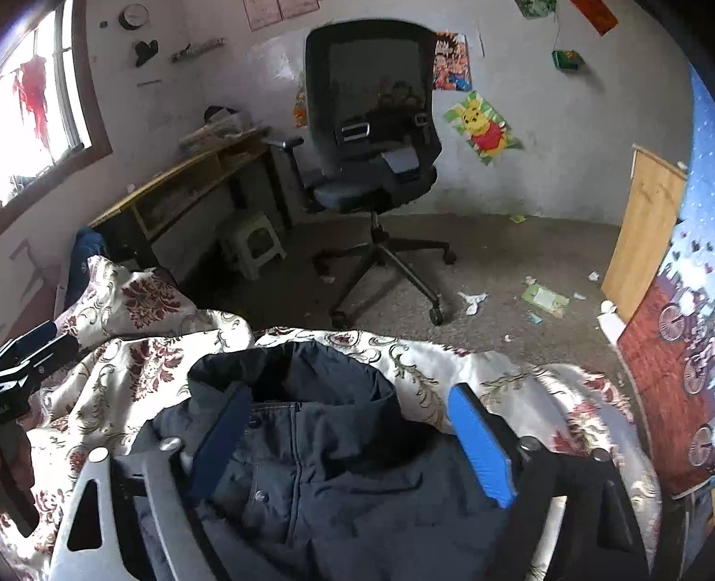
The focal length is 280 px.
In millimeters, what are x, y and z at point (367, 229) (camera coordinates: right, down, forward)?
(62, -369, 1662)

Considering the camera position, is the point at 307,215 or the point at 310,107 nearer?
the point at 310,107

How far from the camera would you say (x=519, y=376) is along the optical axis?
312 millimetres

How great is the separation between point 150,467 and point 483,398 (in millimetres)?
331

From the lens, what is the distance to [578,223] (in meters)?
1.436

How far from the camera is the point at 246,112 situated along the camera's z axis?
1364mm

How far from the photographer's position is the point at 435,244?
125.1cm

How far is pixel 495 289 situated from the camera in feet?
3.676

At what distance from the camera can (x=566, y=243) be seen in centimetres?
129.4

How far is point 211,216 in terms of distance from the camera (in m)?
1.520

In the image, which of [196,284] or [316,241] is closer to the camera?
[196,284]

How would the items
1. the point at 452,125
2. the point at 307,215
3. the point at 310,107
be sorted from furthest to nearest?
the point at 307,215, the point at 452,125, the point at 310,107

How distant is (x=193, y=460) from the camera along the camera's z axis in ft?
0.189

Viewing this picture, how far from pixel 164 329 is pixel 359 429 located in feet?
1.769

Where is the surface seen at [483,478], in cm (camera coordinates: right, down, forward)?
(4.1, 5.9, 6.9)

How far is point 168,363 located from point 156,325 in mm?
144

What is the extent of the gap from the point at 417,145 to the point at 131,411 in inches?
39.84

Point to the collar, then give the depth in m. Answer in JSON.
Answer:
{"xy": [308, 381], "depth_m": 0.291}
